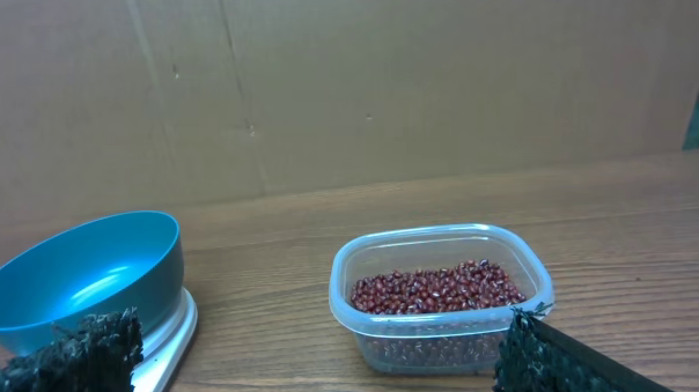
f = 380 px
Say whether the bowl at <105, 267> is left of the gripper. Yep
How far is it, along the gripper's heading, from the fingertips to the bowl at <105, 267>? About 25.9 centimeters
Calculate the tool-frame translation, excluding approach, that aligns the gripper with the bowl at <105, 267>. Left 23.9 centimeters, down 16.7 centimeters
